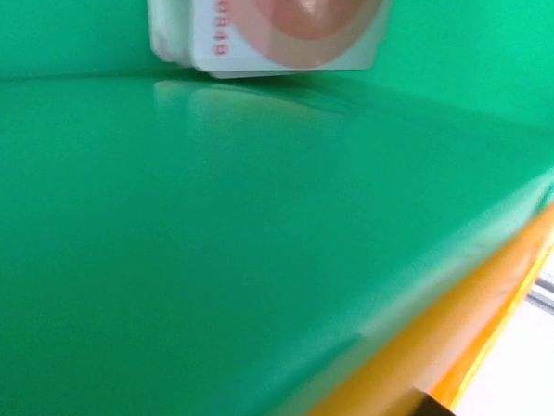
> Camera-to-surface at (294, 58) range?
76 millimeters
> For the log: distance between the surface at (353, 14) and the surface at (294, 58)?
19 millimeters
> Distance between the surface at (457, 49) and the surface at (372, 9) please
22 millimeters
> Q: distance between the surface at (510, 351) and the surface at (512, 411)?
59 millimeters
> Is the surface at (219, 10) nearer than 90 millimeters to the camera or not? Yes or no?
yes
> Depth reading at the surface at (512, 411)?
350 millimeters
